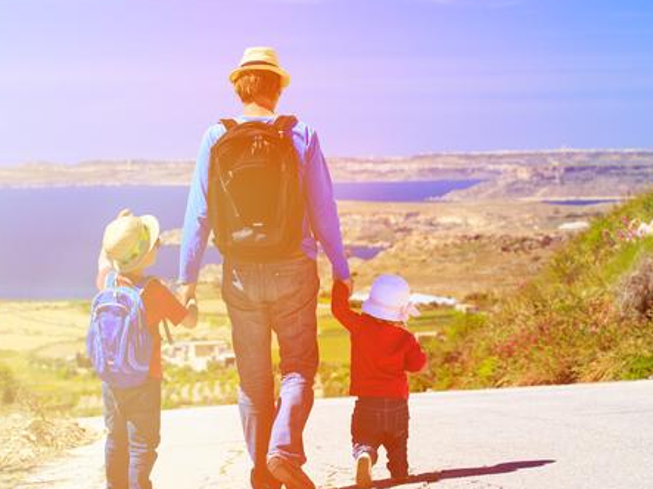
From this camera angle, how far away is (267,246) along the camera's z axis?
635cm

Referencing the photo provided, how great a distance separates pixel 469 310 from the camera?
21.3 metres

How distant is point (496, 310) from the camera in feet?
62.6

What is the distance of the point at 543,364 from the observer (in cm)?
1448

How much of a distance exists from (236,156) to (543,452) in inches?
110

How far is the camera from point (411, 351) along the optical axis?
6906 mm

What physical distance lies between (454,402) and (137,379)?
214 inches

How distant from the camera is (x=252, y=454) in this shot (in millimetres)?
6809

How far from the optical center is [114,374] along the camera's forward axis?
6.55 meters

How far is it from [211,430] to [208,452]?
165cm

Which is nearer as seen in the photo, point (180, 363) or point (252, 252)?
point (252, 252)

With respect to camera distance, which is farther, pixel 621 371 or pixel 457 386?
pixel 457 386

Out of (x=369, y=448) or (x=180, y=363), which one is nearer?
(x=369, y=448)

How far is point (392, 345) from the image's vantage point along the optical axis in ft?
22.7

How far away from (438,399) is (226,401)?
24874 millimetres

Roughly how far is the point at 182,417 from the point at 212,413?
0.63m

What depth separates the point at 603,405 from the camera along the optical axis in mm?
9707

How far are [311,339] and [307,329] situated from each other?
0.09 metres

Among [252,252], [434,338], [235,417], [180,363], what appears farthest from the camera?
[180,363]

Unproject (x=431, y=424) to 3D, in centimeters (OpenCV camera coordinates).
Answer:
(82, 141, 947)

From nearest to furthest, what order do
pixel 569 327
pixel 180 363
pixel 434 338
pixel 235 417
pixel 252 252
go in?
pixel 252 252 < pixel 235 417 < pixel 569 327 < pixel 434 338 < pixel 180 363

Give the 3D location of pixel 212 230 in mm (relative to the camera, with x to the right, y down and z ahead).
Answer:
(-620, -76, 6611)

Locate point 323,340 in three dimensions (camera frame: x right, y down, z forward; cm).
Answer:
(-10, 330, 4146)
